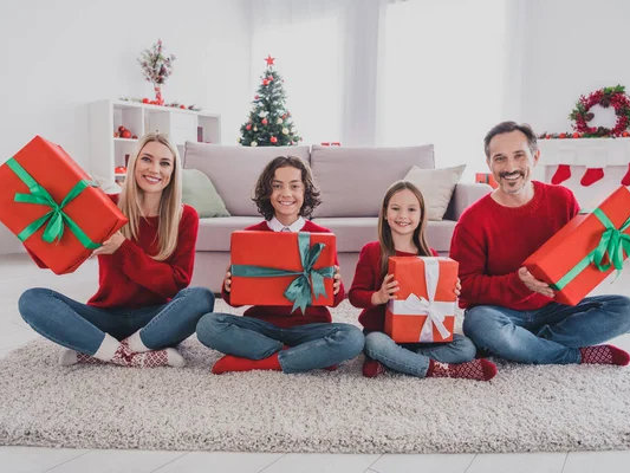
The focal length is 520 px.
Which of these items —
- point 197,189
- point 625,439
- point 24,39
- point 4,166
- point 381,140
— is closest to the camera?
point 625,439

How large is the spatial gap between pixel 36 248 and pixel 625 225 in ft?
5.80

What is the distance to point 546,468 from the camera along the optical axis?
1136mm

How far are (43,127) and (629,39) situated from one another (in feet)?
16.2

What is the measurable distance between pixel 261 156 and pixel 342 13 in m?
3.19

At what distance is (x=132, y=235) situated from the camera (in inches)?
68.7

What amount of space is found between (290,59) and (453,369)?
521 centimetres

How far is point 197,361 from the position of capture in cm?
177

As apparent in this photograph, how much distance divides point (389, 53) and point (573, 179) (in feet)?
7.43

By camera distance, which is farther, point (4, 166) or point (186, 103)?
point (186, 103)

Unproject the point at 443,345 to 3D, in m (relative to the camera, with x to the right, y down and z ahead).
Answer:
(0.42, 0.36, 1.68)

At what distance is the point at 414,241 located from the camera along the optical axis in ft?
5.86

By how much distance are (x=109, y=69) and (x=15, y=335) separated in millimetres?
3519

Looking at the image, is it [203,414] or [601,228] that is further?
[601,228]

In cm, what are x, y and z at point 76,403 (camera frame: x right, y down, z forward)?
(-65, 45, 140)

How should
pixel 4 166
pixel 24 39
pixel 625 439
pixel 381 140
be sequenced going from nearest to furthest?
pixel 625 439, pixel 4 166, pixel 24 39, pixel 381 140

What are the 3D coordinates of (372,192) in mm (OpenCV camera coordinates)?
(355, -272, 3164)

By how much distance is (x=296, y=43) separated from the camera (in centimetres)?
609

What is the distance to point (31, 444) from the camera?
1228 millimetres

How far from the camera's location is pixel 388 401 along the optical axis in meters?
1.42

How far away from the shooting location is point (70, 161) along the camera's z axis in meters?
1.53

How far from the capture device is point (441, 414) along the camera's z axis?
1.34 m
